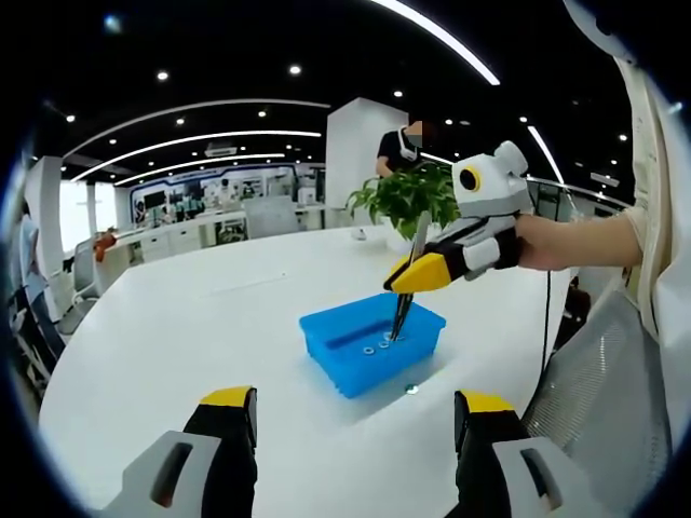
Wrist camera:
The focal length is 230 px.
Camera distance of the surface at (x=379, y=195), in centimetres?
72.9
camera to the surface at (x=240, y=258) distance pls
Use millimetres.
730
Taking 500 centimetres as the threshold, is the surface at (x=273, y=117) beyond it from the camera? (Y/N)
N
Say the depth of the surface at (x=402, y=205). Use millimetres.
694
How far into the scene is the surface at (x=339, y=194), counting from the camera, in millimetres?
3116
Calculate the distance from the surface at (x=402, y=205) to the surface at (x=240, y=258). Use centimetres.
58.3
